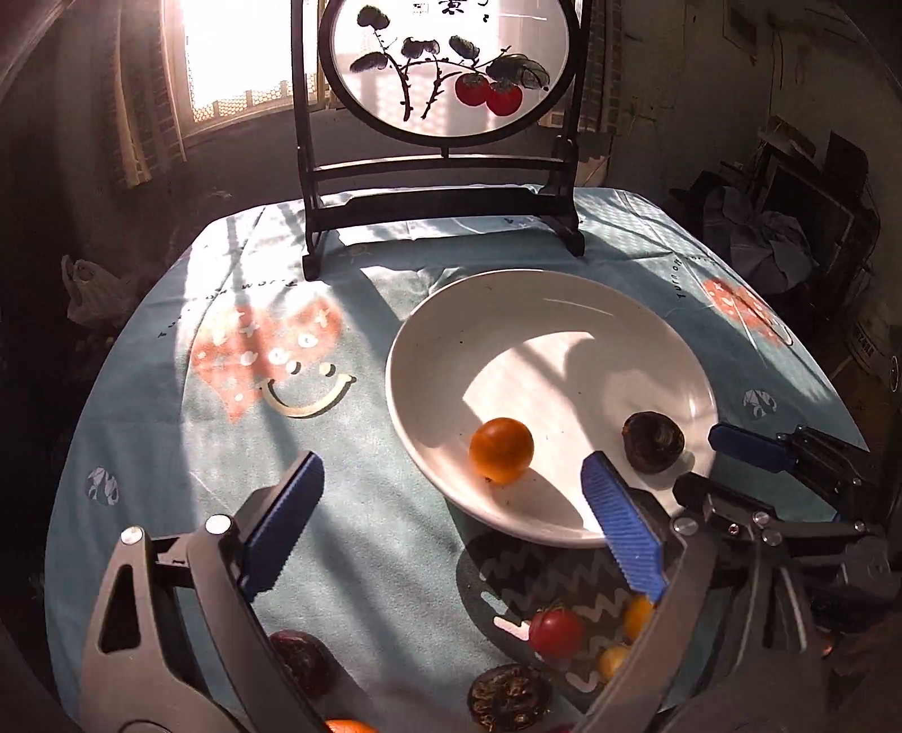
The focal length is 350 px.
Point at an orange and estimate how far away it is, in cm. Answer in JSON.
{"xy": [500, 458], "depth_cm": 18.5}
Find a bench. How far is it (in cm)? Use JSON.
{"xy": [169, 451], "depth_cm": 19.7}
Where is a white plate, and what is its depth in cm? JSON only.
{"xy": [451, 316], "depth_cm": 29.7}
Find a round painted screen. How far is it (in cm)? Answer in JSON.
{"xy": [451, 62], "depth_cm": 29.2}
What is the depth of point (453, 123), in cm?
35.0
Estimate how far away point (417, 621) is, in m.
0.150
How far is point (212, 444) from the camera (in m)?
0.210
